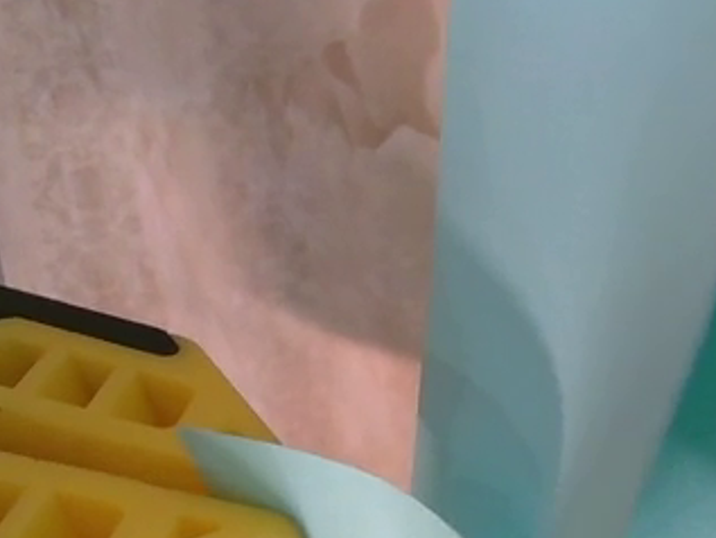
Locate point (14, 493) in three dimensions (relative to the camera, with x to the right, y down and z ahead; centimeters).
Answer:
(-4.2, 2.8, 11.7)

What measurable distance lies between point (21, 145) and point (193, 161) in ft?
0.824

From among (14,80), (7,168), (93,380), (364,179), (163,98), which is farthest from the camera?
(7,168)

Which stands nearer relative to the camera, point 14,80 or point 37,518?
point 37,518

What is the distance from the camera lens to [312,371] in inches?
8.13

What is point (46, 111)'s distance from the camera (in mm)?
409

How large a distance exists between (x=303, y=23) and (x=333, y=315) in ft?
0.195

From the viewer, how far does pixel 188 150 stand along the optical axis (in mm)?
254

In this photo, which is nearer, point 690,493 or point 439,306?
point 690,493

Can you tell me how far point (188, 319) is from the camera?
28.1cm

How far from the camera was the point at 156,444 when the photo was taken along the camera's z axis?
4.97 inches

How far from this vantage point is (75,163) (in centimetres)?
37.6

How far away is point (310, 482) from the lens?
0.115m

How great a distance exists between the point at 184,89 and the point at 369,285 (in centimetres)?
10.2

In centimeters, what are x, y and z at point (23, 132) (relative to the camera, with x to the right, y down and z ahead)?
(-15.8, -6.5, 45.8)

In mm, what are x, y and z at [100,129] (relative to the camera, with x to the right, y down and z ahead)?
(-89, -48, 332)

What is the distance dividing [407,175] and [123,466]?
6.7 cm

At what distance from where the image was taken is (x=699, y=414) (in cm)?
10.5

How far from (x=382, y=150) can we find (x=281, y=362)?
0.077 metres

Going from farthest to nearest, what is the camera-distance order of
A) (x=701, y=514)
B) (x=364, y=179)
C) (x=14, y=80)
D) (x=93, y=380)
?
(x=14, y=80)
(x=364, y=179)
(x=93, y=380)
(x=701, y=514)

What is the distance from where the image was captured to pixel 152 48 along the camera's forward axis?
0.872 ft

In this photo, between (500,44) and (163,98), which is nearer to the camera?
(500,44)

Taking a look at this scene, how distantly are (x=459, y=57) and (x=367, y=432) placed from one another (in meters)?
0.085
